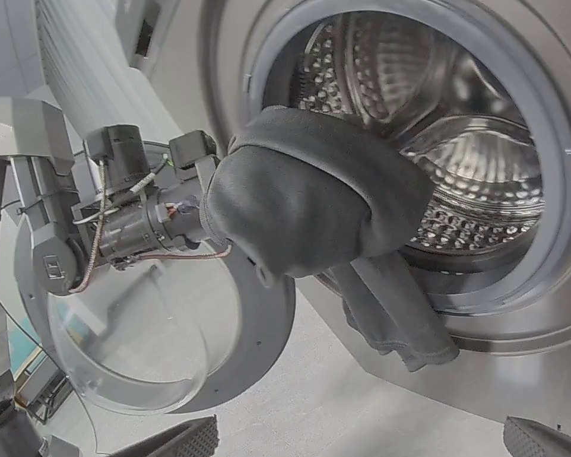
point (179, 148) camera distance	0.262m
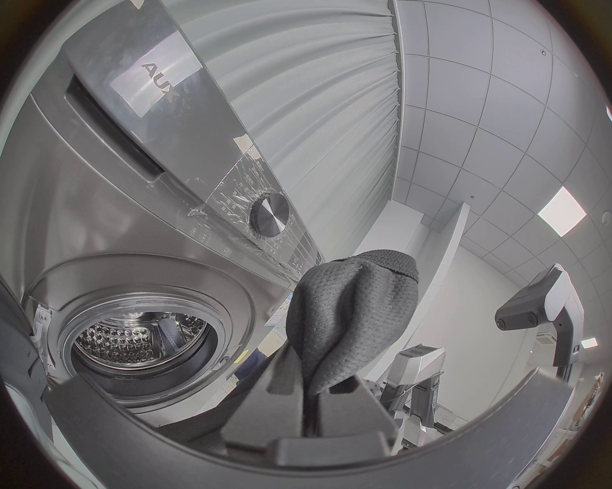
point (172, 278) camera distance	0.166m
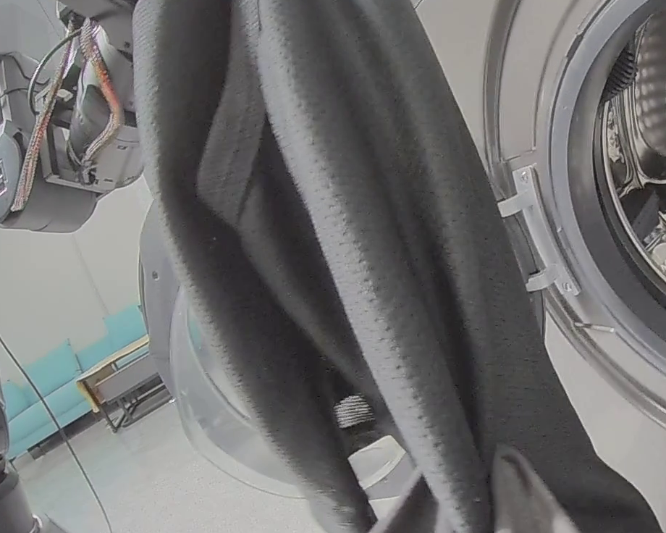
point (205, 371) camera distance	0.421m
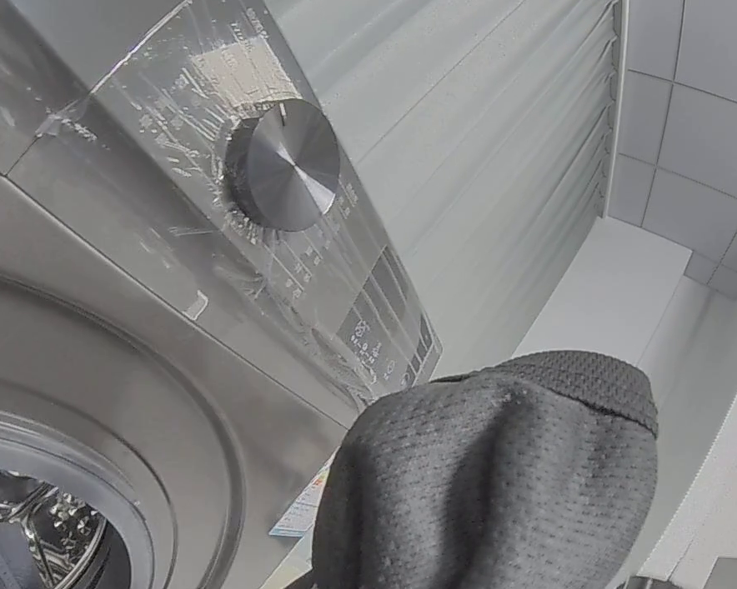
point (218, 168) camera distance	0.170m
